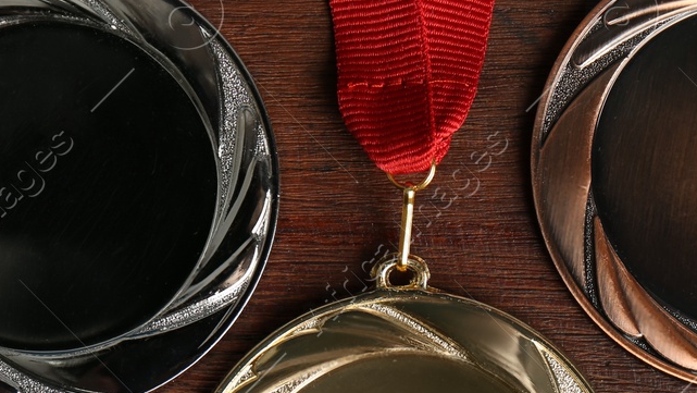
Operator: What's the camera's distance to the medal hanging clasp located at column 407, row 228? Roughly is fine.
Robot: 20 cm
